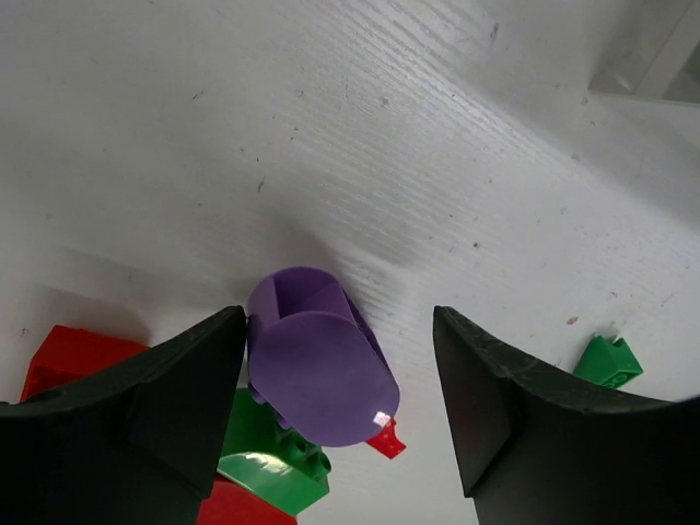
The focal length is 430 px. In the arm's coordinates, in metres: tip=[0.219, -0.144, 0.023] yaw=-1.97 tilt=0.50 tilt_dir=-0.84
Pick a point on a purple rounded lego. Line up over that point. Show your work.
Purple rounded lego: pixel (317, 372)
Where the gripper would land: (336, 315)
Gap right in the picture: about -0.011 m
Gap up in the picture: about -0.002 m
Picture right, in the arm's axes = (cos(yaw), sin(yaw)) = (cos(-1.97), sin(-1.97)) = (-0.389, -0.921)
Picture up, in the arm's axes = (-sin(yaw), cos(yaw)) = (0.921, -0.389)
Move = gap right * picture right + gap up * picture up = -0.011 * (-0.389, -0.921) + (-0.002) * (0.921, -0.389) = (0.002, 0.011) m
New position = tip + move = (0.219, -0.144) + (0.002, 0.011) = (0.221, -0.133) m
Distance to move = sqrt(0.002^2 + 0.011^2) = 0.011 m
Already lined up (within 0.02 m)? 0.011 < 0.02, so yes
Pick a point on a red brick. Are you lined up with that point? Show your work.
Red brick: pixel (66, 354)
Where the gripper would land: (336, 315)
Gap right in the picture: about -0.085 m
Gap up in the picture: about 0.000 m
Picture right, in the arm's axes = (cos(yaw), sin(yaw)) = (cos(-1.97), sin(-1.97)) = (-0.389, -0.921)
Picture up, in the arm's axes = (-sin(yaw), cos(yaw)) = (0.921, -0.389)
Move = gap right * picture right + gap up * picture up = -0.085 * (-0.389, -0.921) + 0.000 * (0.921, -0.389) = (0.033, 0.078) m
New position = tip + move = (0.219, -0.144) + (0.033, 0.078) = (0.252, -0.066) m
Distance to move = sqrt(0.033^2 + 0.078^2) = 0.085 m
Lined up (within 0.02 m)? 0.085 >= 0.02, so no
